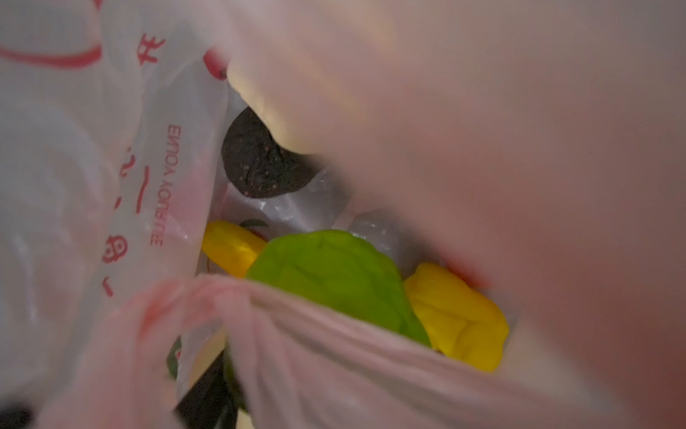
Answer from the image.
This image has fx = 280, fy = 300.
**Estimate how far from the lens the point at (217,380) is.**
7.9 cm from the camera.

**Estimate how far from the lens the point at (294,142) is.**
16.5 cm from the camera.

**Estimate how far from the lens the point at (249,195) is.**
16.3 cm from the camera.

**Estimate how far from the lens the point at (447,342) is.**
16.4 cm from the camera.

**Estimate how far from the lens the point at (236,161) is.**
15.9 cm from the camera.

